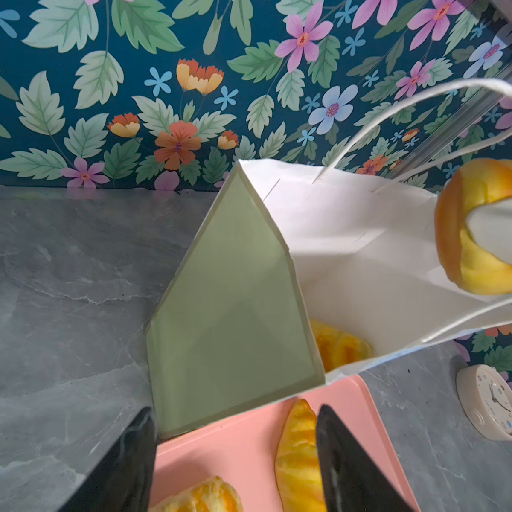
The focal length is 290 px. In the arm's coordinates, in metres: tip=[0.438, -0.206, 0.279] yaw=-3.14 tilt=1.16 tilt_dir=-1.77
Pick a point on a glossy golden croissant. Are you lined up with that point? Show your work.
Glossy golden croissant: at (341, 349)
Spot straight below the gripper: (121, 470)
Gap right in the image ≈ 0.188 m
Gap up in the image ≈ 0.097 m
Image right, in the arm's axes = (cos(yaw), sin(yaw)) = (cos(-3.14), sin(-3.14)) = (-1.000, -0.002)
Image up, in the arm's axes = (-sin(yaw), cos(yaw)) = (0.002, -1.000)
Move = gap right × image right + gap up × image up = 0.188 × (-1.000, -0.002) + 0.097 × (0.002, -1.000) = (-0.188, -0.097) m
Goal = tip + move = (0.438, -0.206) + (-0.188, -0.097) = (0.250, -0.303) m
Length of the move = √((-0.188)² + (-0.097)²) = 0.212 m
Lined up (within 0.02 m)? 0.212 ≥ 0.02, so no
